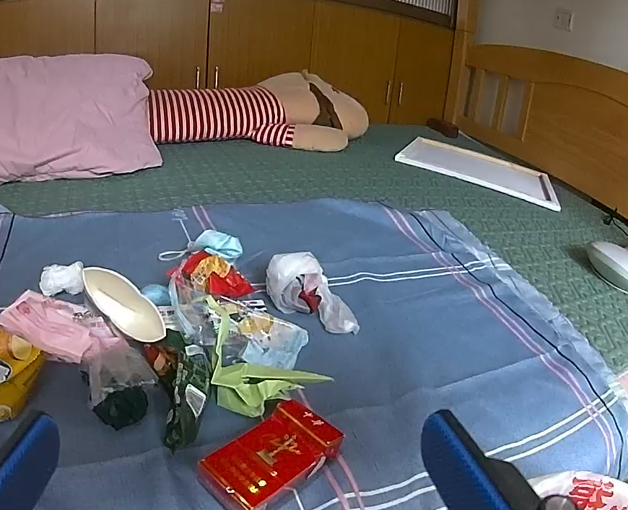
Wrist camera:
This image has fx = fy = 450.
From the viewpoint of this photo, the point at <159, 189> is 32.7 inches away.
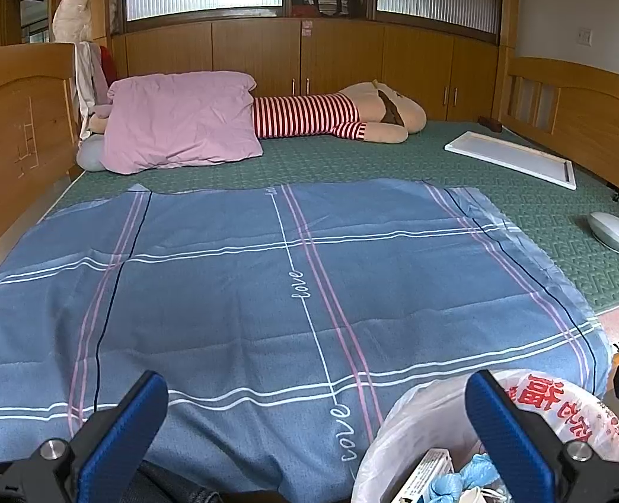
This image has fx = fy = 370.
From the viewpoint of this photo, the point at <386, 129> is 49.1 inches away.
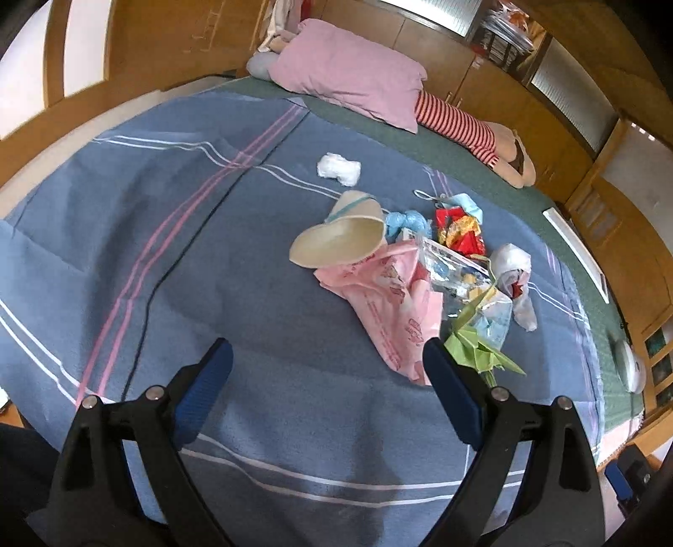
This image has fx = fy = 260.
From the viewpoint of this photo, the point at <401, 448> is 6.0 inches away.
